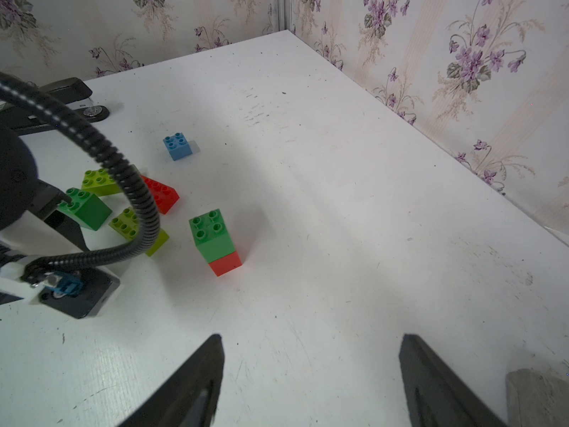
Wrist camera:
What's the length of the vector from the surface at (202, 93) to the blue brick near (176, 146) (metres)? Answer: Just about 0.174 metres.
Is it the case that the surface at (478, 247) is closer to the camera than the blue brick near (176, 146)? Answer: yes
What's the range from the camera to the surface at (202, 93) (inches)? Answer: It's about 20.4 inches away.
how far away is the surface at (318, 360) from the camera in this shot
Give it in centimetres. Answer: 25.2 centimetres.
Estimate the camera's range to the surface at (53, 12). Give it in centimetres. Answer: About 51.4 centimetres from the camera.
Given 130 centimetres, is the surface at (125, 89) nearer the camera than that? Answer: yes
